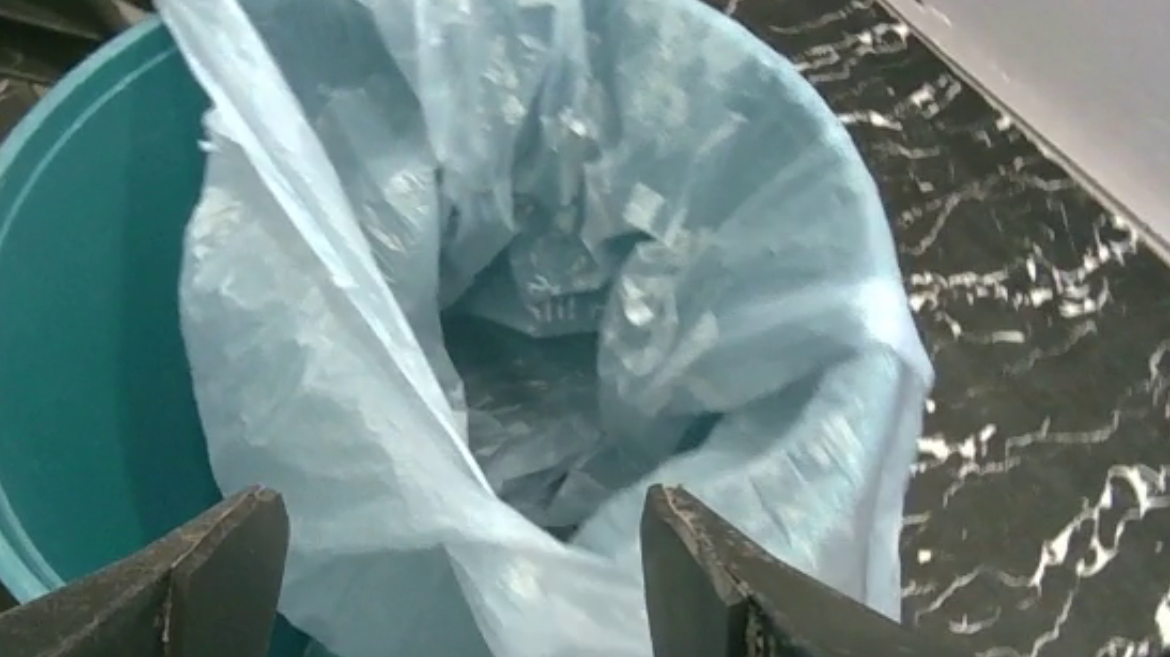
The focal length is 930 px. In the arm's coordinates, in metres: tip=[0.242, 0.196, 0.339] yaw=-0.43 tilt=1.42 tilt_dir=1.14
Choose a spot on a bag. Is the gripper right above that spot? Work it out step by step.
Bag: pixel (540, 281)
Spot straight below the gripper: (469, 578)
Error right in the image: about 0.020 m
Error up in the image: about 0.162 m
Image right, in the arm's axes = (cos(yaw), sin(yaw)) = (cos(-0.43), sin(-0.43)) = (0.909, -0.417)
Image up, in the arm's axes = (-sin(yaw), cos(yaw)) = (0.417, 0.909)
Move = error right * image right + error up * image up = 0.020 * (0.909, -0.417) + 0.162 * (0.417, 0.909) = (0.086, 0.139) m
New position = tip + move = (0.242, 0.196) + (0.086, 0.139) = (0.328, 0.335) m
Distance to move = sqrt(0.086^2 + 0.139^2) = 0.163 m
Lined up (within 0.02 m)? 0.163 >= 0.02, so no
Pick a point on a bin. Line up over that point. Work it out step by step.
Bin: pixel (37, 345)
Spot straight below the gripper: (469, 578)
Error right in the image: about -0.126 m
Error up in the image: about 0.088 m
Image right, in the arm's axes = (cos(yaw), sin(yaw)) = (cos(-0.43), sin(-0.43)) = (0.909, -0.417)
Image up, in the arm's axes = (-sin(yaw), cos(yaw)) = (0.417, 0.909)
Move = error right * image right + error up * image up = -0.126 * (0.909, -0.417) + 0.088 * (0.417, 0.909) = (-0.078, 0.133) m
New position = tip + move = (0.242, 0.196) + (-0.078, 0.133) = (0.164, 0.329) m
Distance to move = sqrt((-0.078)^2 + 0.133^2) = 0.154 m
Lined up to begin with (within 0.02 m)? 0.154 >= 0.02, so no
